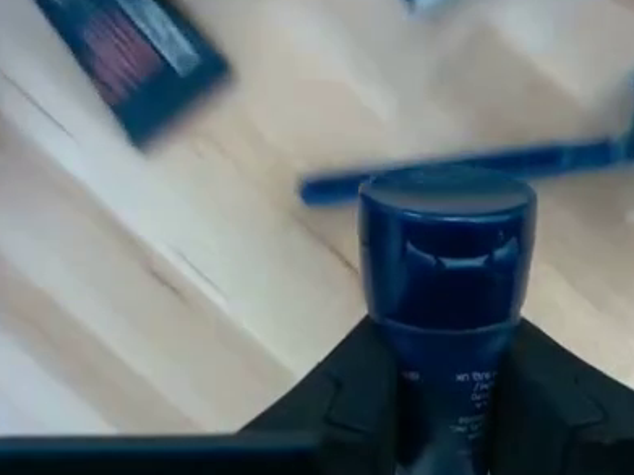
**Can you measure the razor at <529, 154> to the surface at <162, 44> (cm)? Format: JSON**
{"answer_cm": 12.8}

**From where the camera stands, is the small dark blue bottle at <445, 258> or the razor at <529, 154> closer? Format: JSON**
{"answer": "small dark blue bottle"}

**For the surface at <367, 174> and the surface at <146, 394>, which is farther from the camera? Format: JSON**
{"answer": "surface at <146, 394>"}

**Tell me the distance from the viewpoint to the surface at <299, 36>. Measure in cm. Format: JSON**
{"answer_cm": 17.7}

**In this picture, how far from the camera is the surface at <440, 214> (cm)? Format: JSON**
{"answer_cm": 7.3}

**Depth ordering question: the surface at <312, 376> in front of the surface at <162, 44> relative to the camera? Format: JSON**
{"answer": true}

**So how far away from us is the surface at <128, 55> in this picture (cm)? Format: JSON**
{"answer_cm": 19.4}

